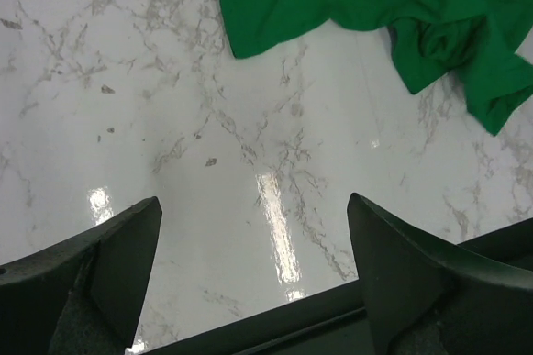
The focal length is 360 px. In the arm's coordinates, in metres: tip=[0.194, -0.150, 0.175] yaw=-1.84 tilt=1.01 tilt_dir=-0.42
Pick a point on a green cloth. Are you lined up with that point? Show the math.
Green cloth: at (462, 1)
Going straight down, the gripper lands at: (208, 204)
Offset right in the picture ≈ 0.227 m
Offset up in the picture ≈ 0.186 m
Picture right, in the arm's axes = (cos(yaw), sin(yaw)) = (cos(-1.84), sin(-1.84)) = (-0.266, -0.964)
Picture up, in the arm's axes = (-sin(yaw), cos(yaw)) = (0.964, -0.266)
Move = offset right × picture right + offset up × picture up = 0.227 × (-0.266, -0.964) + 0.186 × (0.964, -0.266) = (0.119, -0.268) m
Goal = tip + move = (0.194, -0.150) + (0.119, -0.268) = (0.313, -0.418) m
Distance to move = √(0.119² + (-0.268)²) = 0.293 m
Lined up (within 0.02 m)? 0.293 ≥ 0.02, so no
